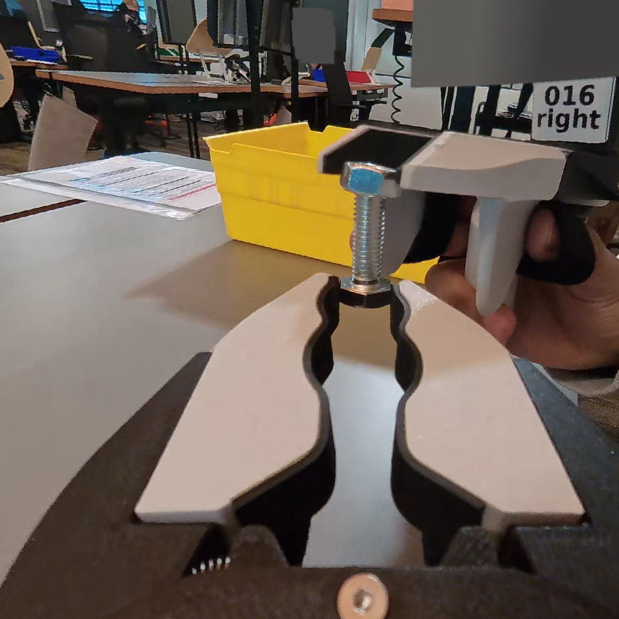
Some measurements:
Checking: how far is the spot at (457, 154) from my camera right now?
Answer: 12 centimetres.
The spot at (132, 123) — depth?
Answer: 246 centimetres.
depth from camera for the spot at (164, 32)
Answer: 329 centimetres.
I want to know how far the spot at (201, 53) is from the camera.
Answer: 247 centimetres.
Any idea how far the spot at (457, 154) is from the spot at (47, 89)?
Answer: 267 centimetres.
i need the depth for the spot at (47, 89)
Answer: 225 centimetres.
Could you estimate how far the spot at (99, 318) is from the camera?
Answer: 34 centimetres.
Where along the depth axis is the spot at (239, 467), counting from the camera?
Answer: 7 centimetres.
